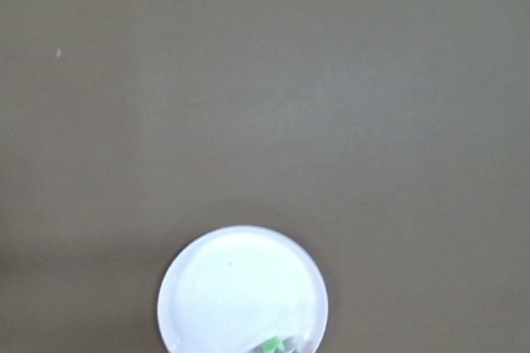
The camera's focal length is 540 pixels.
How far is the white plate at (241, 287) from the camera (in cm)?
59.1
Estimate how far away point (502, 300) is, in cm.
59.9
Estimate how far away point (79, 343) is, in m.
0.62
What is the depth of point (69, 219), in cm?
59.6
